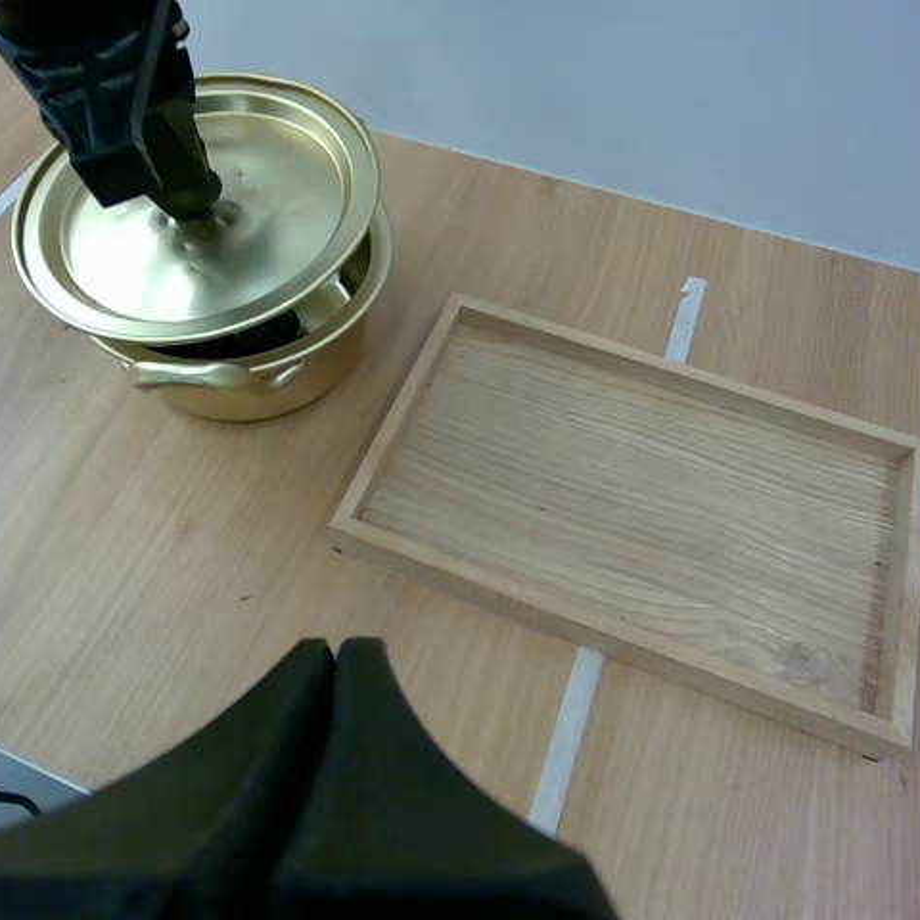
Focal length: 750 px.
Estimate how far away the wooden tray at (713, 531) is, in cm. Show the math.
Physical span ≈ 25.9 cm
Opposite edges: (396, 404), (919, 607)
Span in pixels = √((919 − 396)² + (607 − 404)²) = 561 px
Depth = focal length × physical span ÷ span in pixels = 750 × 25.9 ÷ 561 = 34.6 cm
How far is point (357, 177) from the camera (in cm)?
35.3
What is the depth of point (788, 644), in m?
0.34
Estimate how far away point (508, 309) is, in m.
0.45
